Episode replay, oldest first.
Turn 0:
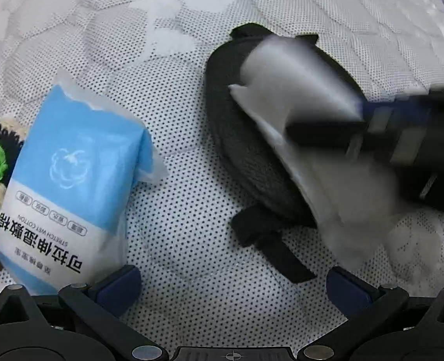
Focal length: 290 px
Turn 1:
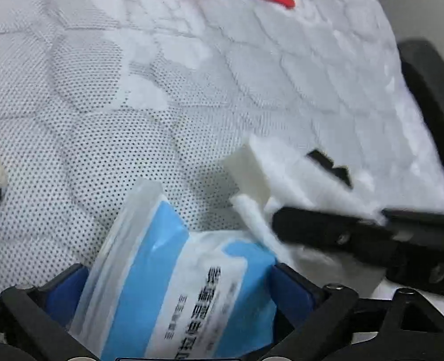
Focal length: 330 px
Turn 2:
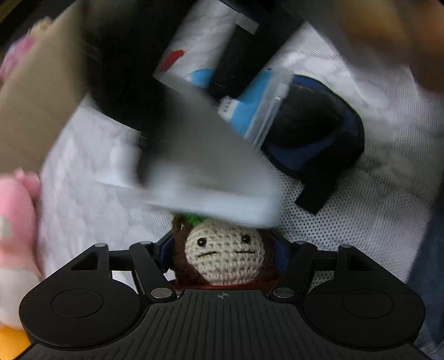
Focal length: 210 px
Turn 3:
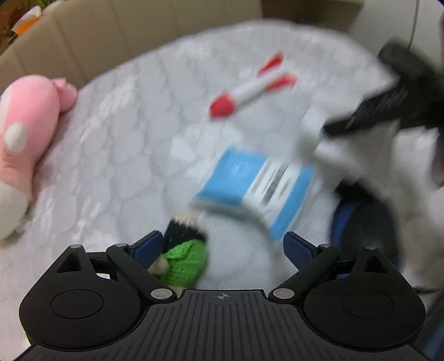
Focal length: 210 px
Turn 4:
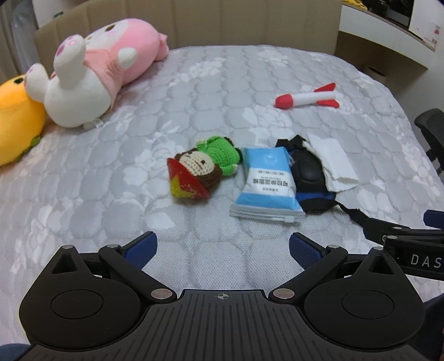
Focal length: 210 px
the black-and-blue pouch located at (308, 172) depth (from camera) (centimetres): 28
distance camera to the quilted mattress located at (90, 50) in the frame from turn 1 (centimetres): 20
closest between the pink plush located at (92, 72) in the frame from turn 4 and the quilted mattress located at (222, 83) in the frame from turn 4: pink plush
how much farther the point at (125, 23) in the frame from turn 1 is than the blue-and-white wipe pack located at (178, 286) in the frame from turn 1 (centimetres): 10
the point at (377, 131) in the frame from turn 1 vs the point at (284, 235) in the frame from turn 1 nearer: point at (284, 235) in the frame from turn 1
